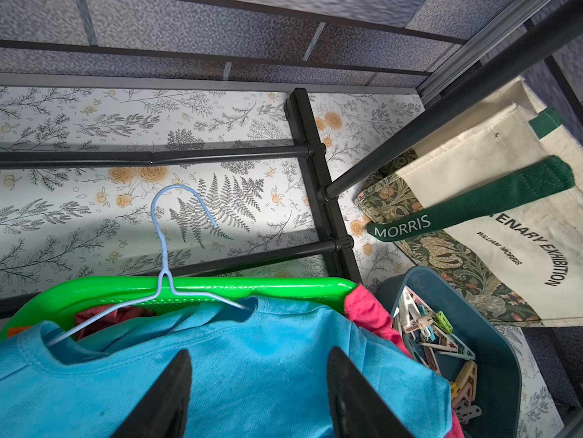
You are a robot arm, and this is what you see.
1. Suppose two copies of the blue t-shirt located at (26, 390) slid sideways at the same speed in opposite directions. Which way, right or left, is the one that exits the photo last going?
right
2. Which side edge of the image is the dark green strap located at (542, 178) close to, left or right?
right
